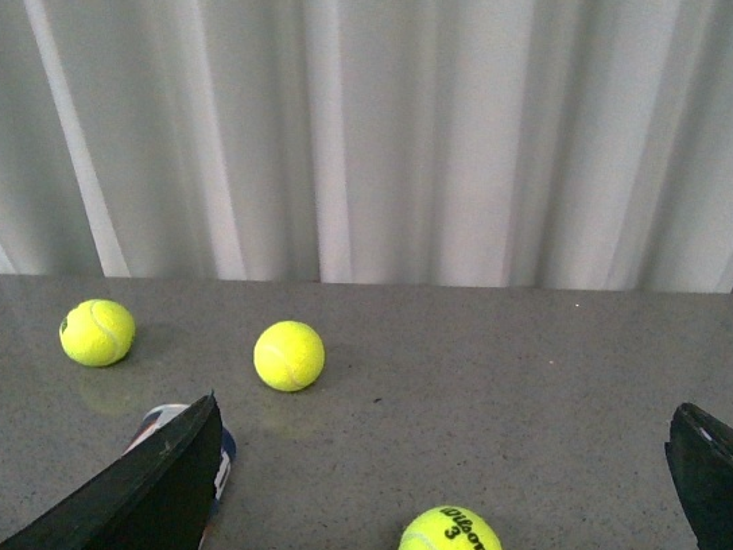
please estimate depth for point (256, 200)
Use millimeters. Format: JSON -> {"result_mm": 675}
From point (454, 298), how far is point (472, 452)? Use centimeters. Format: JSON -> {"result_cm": 26.0}
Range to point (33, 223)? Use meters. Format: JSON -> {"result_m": 0.717}
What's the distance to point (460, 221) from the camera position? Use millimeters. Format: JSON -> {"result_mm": 679}
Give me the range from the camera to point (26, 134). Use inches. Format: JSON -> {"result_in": 26.1}
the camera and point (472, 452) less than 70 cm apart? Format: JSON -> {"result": true}
